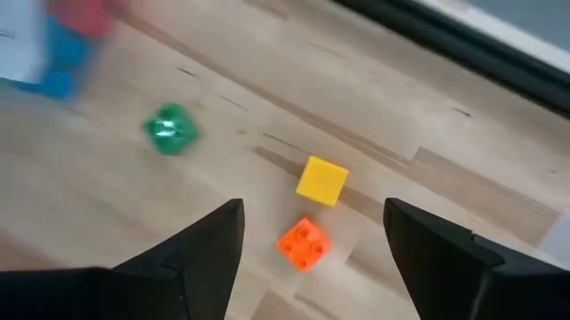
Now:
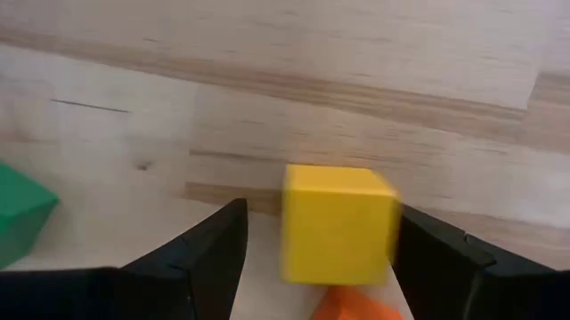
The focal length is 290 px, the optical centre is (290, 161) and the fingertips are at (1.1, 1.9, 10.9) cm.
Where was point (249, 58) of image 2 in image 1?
[301, 102]
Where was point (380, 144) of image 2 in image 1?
[347, 157]
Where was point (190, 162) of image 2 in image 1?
[261, 137]
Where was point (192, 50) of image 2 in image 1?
[279, 92]
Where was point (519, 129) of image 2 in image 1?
[407, 169]
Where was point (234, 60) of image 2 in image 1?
[294, 101]
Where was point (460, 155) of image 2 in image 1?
[378, 172]
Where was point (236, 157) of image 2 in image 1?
[282, 142]
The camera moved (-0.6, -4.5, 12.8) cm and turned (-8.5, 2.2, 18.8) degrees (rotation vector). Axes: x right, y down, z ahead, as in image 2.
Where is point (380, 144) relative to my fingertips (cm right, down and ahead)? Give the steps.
In image 1: (347, 157)
Lens distortion: small
With the camera's turn undone = (347, 157) rotated by (8.5, -2.2, -18.8) degrees = (325, 98)
Shift in x = 325 − 380 = -55 px
Pixels from centre = 325 − 290 = 35 px
Depth = (focal length × move right − pixels from centre × move ahead) / shift = (290 × (-0.6) − 35 × 12.8) / (-55) = (-174 − 448) / (-55) = -622 / (-55) = 11.3 cm
Right of the camera = (x − centre x) × depth / focal length = (380 − 290) × 11.3 / 290 = 3.5 cm
Down from the camera = (y − centre y) × depth / focal length = (144 − 161) × 11.3 / 290 = -0.7 cm
Offset = (right, down, depth) − fingertips = (3.5, -0.7, 11.3) − (1.1, 1.9, 10.9) = (2.4, -2.6, 0.4) cm
Between the fingers? no
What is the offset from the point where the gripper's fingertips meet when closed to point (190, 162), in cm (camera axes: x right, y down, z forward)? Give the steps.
In image 1: (261, 137)
Lens distortion: small
With the camera's turn undone = (261, 137) rotated by (8.5, -2.2, -18.8) degrees = (236, 106)
Shift in y = 106 − 162 = -56 px
Pixels from centre = 106 − 161 = -55 px
Depth = (focal length × move down − pixels from centre × move ahead) / shift = (290 × (-4.5) − (-55) × 12.8) / (-56) = (-1305 − (-704)) / (-56) = -601 / (-56) = 10.7 cm
Right of the camera = (x − centre x) × depth / focal length = (190 − 290) × 10.7 / 290 = -3.7 cm
Down from the camera = (y − centre y) × depth / focal length = (162 − 161) × 10.7 / 290 = 0.0 cm
Offset = (right, down, depth) − fingertips = (-3.7, 0.0, 10.7) − (1.1, 1.9, 10.9) = (-4.8, -1.9, -0.2) cm
Between the fingers? maybe
